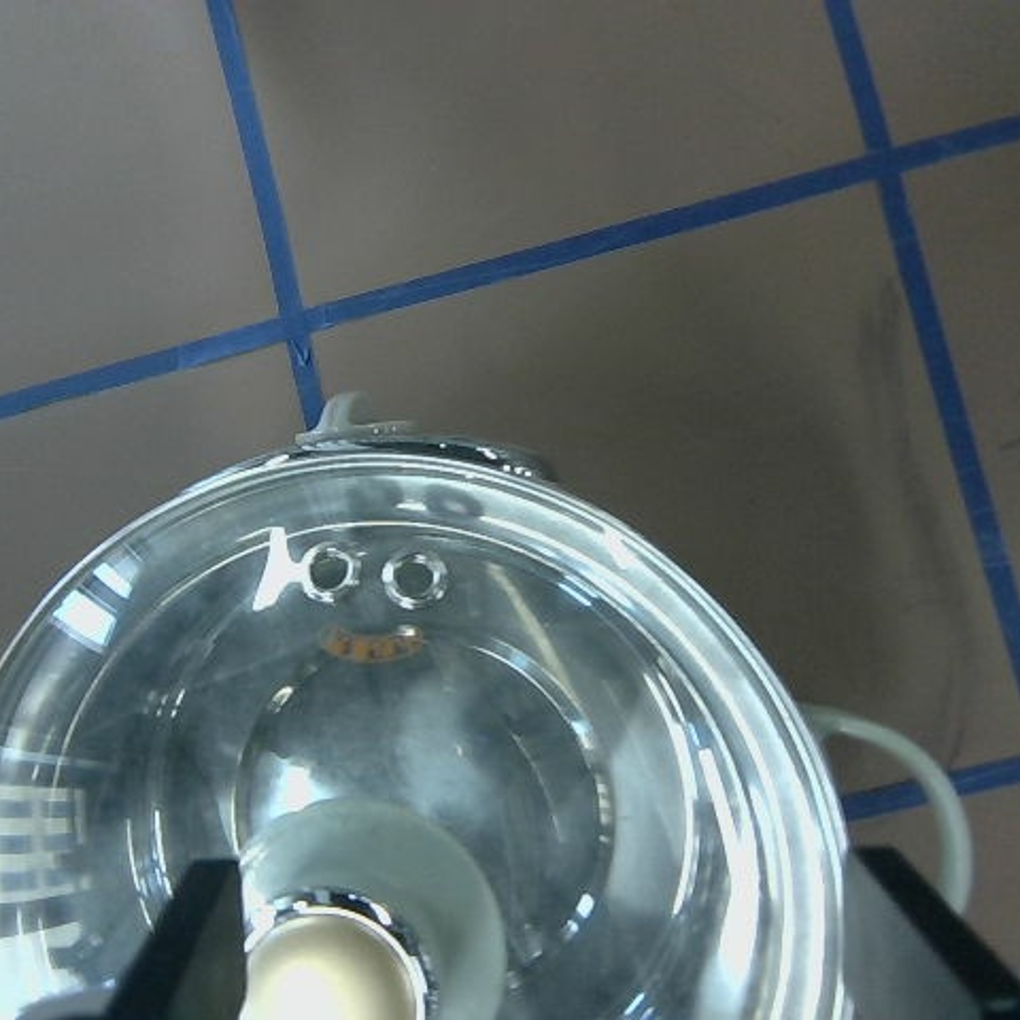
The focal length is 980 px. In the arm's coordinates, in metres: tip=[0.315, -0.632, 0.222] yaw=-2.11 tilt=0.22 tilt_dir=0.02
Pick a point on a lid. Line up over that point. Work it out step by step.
Lid: at (402, 681)
Where the gripper would land: (559, 734)
Offset right in the picture ≈ -0.051 m
Offset up in the picture ≈ 0.017 m
Picture right, in the arm's axes = (cos(yaw), sin(yaw)) = (cos(-2.11), sin(-2.11)) = (-0.513, -0.858)
Picture up, in the arm's axes = (-sin(yaw), cos(yaw)) = (0.858, -0.513)
Move = offset right × picture right + offset up × picture up = -0.051 × (-0.513, -0.858) + 0.017 × (0.858, -0.513) = (0.041, 0.035) m
Goal = tip + move = (0.315, -0.632) + (0.041, 0.035) = (0.356, -0.597) m
Length of the move = √(0.041² + 0.035²) = 0.054 m
Already lined up (within 0.02 m)? 0.054 ≥ 0.02, so no
